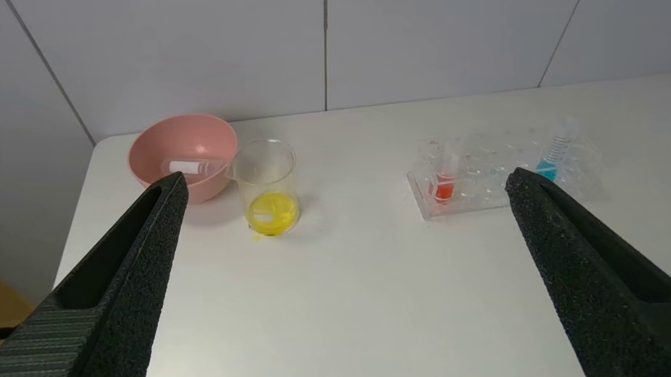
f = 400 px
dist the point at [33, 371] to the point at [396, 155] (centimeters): 61
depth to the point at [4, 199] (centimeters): 73
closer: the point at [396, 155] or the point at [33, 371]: point at [33, 371]
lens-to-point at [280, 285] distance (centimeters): 50
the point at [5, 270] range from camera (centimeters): 89
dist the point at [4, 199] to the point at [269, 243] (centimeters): 57
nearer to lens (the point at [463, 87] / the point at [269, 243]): point at [269, 243]
